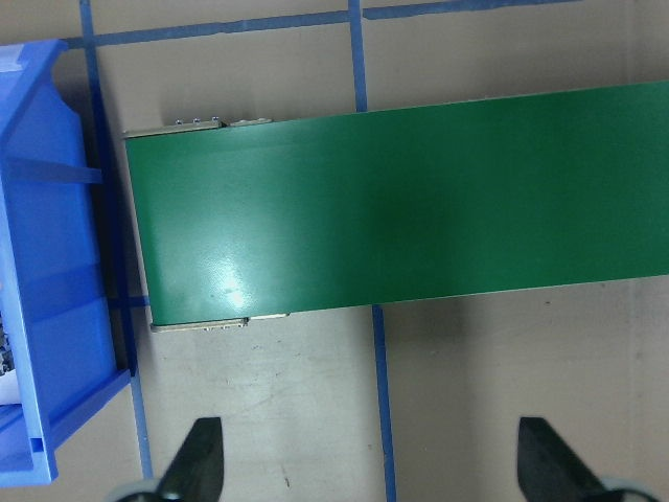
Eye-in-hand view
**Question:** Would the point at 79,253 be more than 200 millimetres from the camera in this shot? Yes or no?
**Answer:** Yes.

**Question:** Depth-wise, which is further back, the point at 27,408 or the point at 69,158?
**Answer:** The point at 69,158.

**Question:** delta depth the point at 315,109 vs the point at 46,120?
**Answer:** Roughly 62 millimetres.

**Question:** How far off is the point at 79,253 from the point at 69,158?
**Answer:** Roughly 81 millimetres.

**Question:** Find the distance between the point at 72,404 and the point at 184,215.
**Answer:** Roughly 175 millimetres.

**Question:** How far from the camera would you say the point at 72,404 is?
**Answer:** Roughly 385 millimetres.

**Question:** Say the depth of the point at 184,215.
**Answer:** Roughly 382 millimetres.

